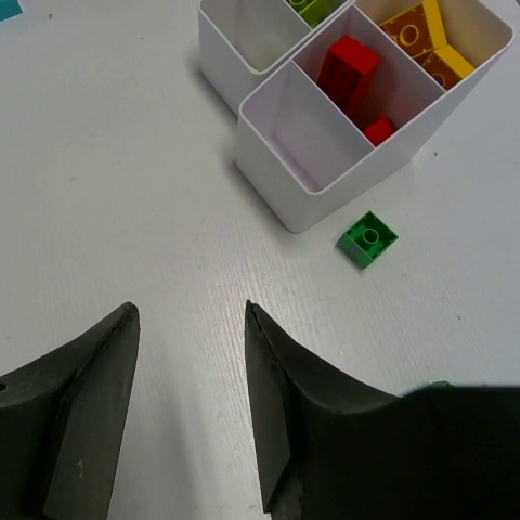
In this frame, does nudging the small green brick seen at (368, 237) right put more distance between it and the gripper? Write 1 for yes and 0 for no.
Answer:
1
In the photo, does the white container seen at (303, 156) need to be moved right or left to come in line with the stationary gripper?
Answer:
Left
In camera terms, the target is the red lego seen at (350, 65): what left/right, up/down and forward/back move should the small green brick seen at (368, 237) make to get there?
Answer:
Left by 0.036 m, up by 0.112 m, back by 0.064 m
